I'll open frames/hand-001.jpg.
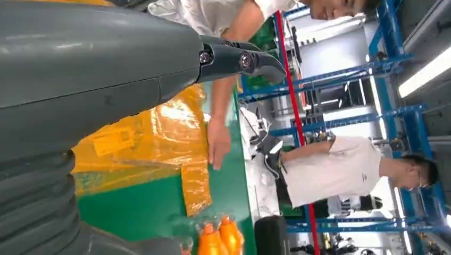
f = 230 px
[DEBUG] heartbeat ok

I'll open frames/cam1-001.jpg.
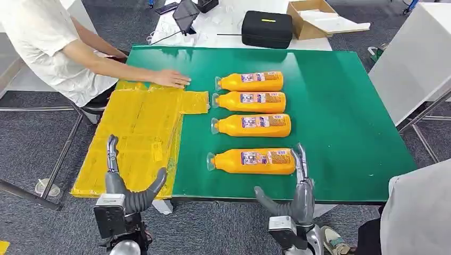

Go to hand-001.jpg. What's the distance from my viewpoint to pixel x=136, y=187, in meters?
0.395 metres or so.
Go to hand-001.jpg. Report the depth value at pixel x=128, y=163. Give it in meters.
Around 0.370 metres.
